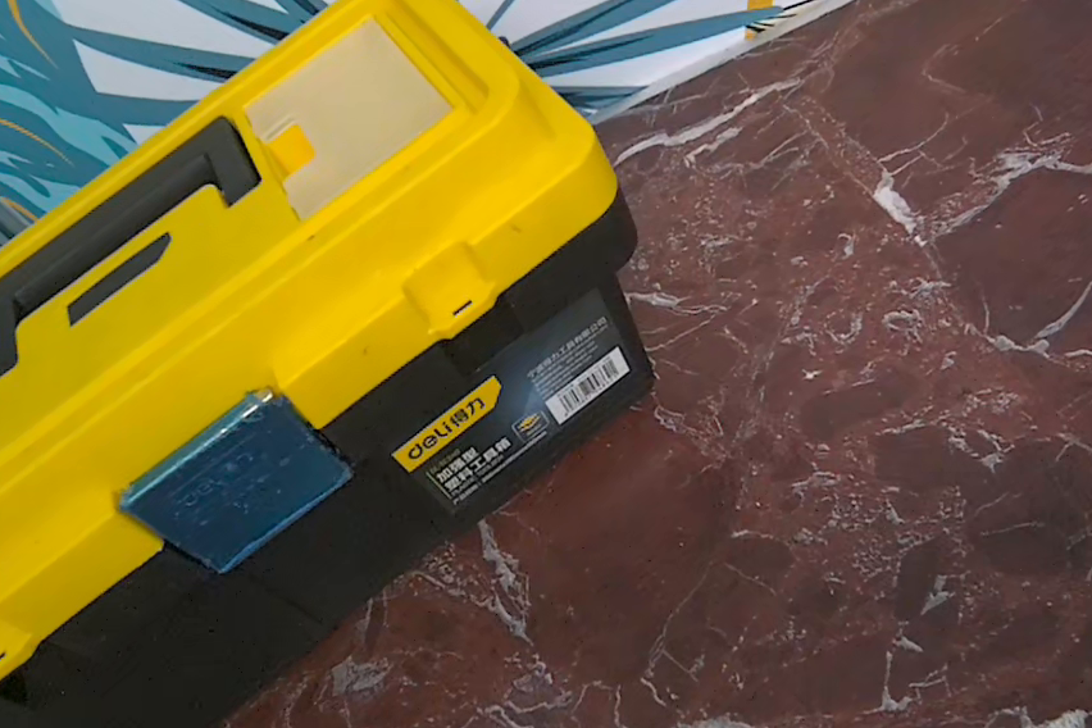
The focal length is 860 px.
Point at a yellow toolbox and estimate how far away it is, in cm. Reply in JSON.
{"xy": [309, 333], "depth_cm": 30.9}
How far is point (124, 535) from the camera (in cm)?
30.9
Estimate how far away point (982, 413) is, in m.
0.372
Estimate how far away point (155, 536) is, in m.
0.315
